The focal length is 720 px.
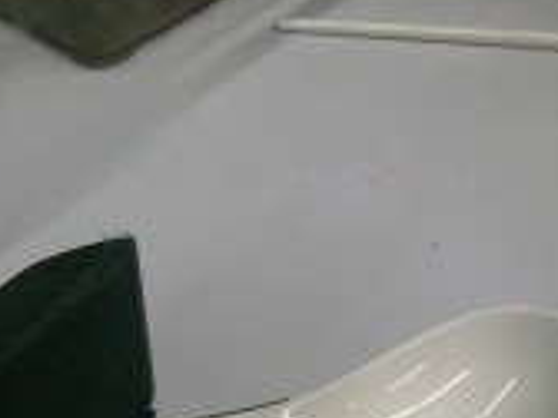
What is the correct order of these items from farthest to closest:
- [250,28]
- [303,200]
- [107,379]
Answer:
[250,28] → [303,200] → [107,379]

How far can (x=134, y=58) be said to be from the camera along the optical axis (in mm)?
255

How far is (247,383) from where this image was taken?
0.559 ft

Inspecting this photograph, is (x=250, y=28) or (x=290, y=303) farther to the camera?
(x=250, y=28)

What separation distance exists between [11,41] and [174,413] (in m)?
0.15

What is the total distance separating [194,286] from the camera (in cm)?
19.0

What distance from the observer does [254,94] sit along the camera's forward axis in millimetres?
242

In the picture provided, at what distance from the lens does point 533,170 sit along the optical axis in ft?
0.71

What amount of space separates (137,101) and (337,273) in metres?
0.09

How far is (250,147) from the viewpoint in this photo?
0.23 metres

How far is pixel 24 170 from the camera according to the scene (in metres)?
0.22

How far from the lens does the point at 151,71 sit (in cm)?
24.9

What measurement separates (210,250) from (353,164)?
5.2 cm

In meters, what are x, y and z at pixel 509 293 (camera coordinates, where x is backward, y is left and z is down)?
(-0.185, -0.061, 0.023)

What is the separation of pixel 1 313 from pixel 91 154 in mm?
154

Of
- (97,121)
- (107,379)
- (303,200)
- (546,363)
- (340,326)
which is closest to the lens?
(107,379)

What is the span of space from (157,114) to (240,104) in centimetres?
2.5

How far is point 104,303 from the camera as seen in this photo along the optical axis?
0.08 meters

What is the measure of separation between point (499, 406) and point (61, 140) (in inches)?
5.74

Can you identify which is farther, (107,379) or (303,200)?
(303,200)

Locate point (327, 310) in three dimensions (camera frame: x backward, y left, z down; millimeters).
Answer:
(-184, -13, 26)

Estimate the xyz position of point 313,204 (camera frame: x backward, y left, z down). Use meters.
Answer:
(-0.209, -0.011, -0.001)

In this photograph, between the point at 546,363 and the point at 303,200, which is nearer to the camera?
the point at 546,363
